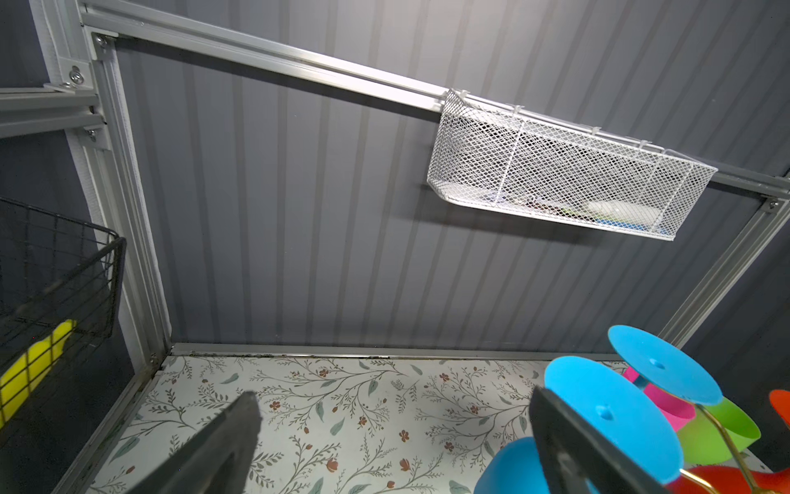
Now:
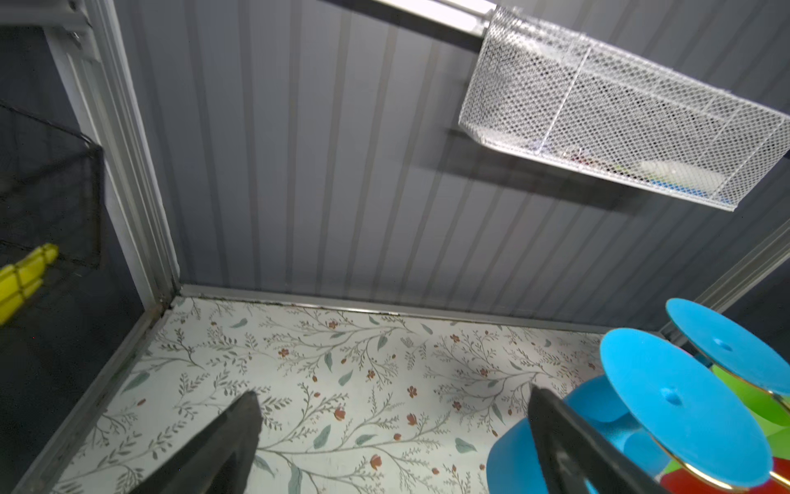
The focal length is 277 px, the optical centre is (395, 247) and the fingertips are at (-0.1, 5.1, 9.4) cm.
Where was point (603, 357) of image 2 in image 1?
[549, 384]
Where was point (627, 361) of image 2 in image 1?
[571, 385]
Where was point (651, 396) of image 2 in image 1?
[587, 414]
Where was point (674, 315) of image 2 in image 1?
[614, 341]
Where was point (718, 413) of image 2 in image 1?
[642, 424]
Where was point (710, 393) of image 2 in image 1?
[636, 407]
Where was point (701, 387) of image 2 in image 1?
[629, 403]
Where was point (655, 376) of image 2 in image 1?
[593, 396]
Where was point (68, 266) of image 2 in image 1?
[86, 339]
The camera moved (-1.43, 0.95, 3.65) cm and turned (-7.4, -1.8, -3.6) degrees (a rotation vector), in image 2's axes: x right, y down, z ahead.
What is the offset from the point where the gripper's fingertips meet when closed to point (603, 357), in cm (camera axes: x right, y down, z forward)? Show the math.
In image 1: (549, 384)
Lens distortion: small
Corrected for the turn = (549, 384) rotated by (7.4, 1.8, 3.6) degrees = (544, 353)
Disparity in x = 544 - 603 = -59 px
Pixels from centre = 544 - 395 = 149 px
Depth = (focal length · move right - pixels from centre · move ahead) / disparity = (277 · (-1.43) - 149 · 3.65) / (-59) = (-396.11 - 543.85) / (-59) = -939.96 / (-59) = 15.9 cm
Right of the camera ≈ 12.0 cm
Down from the camera ≈ 5.9 cm
From the fingertips = (right, down, depth) - fingertips = (12.0, 5.9, 15.9) - (-0.1, 5.1, 9.4) = (12.1, 0.8, 6.5) cm
Between the fingers? no
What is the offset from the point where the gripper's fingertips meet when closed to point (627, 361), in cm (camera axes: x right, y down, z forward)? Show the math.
In image 1: (571, 385)
Lens distortion: small
Corrected for the turn = (571, 385) rotated by (7.4, 1.8, 3.6) degrees = (565, 355)
Disparity in x = 565 - 627 = -62 px
Pixels from centre = 565 - 395 = 170 px
Depth = (focal length · move right - pixels from centre · move ahead) / disparity = (277 · (-1.43) - 170 · 3.65) / (-62) = (-396.11 - 620.5) / (-62) = -1016.61 / (-62) = 16.4 cm
Right of the camera ≈ 13.8 cm
Down from the camera ≈ 6.4 cm
From the fingertips = (right, down, depth) - fingertips = (13.8, 6.4, 16.4) - (-0.1, 5.1, 9.4) = (13.9, 1.3, 7.0) cm
Between the fingers? no
